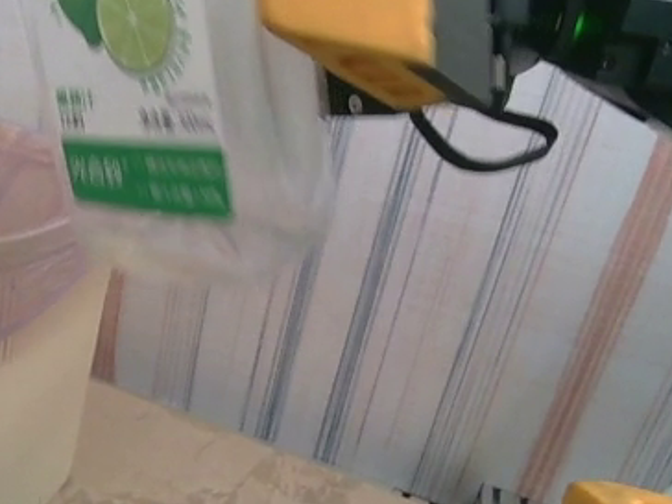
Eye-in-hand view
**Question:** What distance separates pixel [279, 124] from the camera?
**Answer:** The camera depth at pixel [279, 124] is 156 mm.

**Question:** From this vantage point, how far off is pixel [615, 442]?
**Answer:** The picture puts pixel [615, 442] at a depth of 777 mm.

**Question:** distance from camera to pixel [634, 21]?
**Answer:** Along the camera's viewing axis, pixel [634, 21] is 275 mm out.

